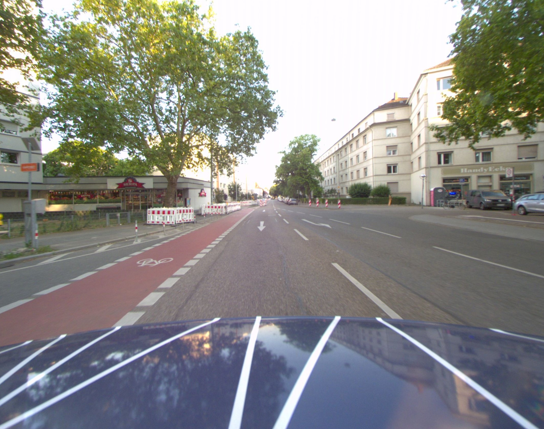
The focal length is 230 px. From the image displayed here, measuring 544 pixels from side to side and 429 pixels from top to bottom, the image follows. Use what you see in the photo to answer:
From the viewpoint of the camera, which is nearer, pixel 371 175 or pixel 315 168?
pixel 371 175

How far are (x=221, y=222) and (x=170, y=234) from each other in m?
5.82

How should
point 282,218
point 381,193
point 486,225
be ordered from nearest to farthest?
point 486,225
point 282,218
point 381,193

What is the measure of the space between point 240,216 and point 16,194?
68.7 ft

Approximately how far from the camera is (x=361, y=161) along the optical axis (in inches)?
1805

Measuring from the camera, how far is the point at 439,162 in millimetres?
34839

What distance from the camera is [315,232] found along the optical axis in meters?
11.0

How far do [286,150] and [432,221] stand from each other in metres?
42.3

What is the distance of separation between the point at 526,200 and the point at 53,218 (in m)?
33.8

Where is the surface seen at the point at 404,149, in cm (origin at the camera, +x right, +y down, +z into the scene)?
(2116, -1046, 3811)

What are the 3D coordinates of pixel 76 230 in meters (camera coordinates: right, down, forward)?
(-10.98, 0.90, 12.56)

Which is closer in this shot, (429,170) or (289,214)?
(289,214)

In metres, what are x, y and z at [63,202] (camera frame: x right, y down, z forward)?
(-21.50, -1.26, 22.79)

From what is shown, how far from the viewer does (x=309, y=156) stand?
5335 centimetres

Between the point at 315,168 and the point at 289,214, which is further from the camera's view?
the point at 315,168

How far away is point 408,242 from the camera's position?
8.52 m

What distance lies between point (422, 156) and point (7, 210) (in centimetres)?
4556

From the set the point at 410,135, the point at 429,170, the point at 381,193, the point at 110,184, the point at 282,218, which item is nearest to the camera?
the point at 282,218

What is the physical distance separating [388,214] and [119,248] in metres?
19.1

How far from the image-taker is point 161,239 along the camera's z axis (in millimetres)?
10781

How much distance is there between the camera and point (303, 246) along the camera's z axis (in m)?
7.89

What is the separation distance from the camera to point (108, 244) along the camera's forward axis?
9.20m

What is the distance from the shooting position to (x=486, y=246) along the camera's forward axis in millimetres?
7978
